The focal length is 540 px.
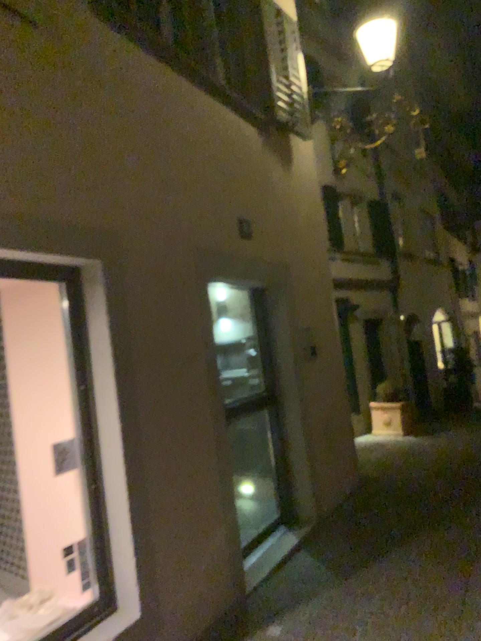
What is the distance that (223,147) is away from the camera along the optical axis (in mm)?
4020

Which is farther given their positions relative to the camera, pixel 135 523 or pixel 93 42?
pixel 93 42

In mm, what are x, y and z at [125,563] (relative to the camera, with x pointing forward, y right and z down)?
(2617, -551, 1207)

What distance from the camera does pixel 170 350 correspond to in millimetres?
3074

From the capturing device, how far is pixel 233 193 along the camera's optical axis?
13.4 feet

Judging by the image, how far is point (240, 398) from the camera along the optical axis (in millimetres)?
4723

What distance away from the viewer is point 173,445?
2.97 meters

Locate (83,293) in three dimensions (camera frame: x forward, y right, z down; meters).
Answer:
(2.71, -0.78, -0.10)

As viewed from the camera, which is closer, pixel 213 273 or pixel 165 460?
pixel 165 460

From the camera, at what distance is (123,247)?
281 centimetres

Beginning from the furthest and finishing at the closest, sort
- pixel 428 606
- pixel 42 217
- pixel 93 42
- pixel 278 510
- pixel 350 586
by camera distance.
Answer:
pixel 278 510
pixel 350 586
pixel 428 606
pixel 93 42
pixel 42 217

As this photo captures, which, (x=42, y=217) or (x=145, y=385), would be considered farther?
(x=145, y=385)

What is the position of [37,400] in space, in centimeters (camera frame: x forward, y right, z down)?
(279, -104, 45)

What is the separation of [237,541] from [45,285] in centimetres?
210

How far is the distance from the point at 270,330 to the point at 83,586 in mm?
2636

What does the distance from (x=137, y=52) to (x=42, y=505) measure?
258cm

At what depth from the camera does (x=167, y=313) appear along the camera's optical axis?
311 cm

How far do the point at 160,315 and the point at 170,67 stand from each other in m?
1.70

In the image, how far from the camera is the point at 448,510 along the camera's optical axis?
4695mm

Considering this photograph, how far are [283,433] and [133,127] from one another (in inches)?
114

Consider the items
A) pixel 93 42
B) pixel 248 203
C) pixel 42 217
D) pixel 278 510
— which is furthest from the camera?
pixel 278 510

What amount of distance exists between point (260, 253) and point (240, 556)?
227 centimetres

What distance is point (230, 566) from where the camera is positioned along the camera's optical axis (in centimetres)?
327
